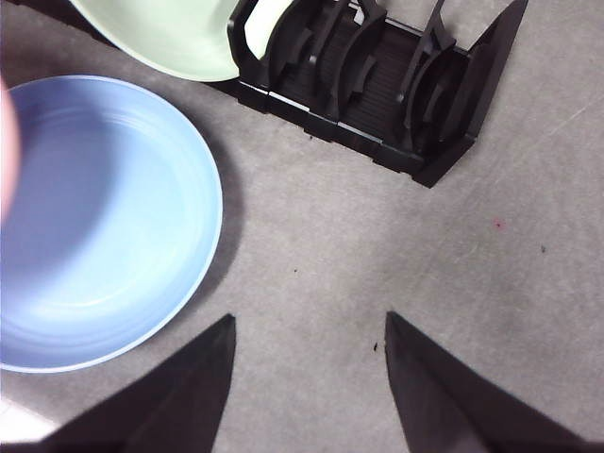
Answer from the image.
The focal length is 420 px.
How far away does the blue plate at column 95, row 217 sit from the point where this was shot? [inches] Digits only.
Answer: 11.7
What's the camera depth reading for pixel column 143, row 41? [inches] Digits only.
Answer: 10.8
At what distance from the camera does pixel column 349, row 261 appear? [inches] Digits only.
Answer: 12.2
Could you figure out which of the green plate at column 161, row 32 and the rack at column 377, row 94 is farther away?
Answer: rack
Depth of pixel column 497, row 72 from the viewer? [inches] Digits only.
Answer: 10.5
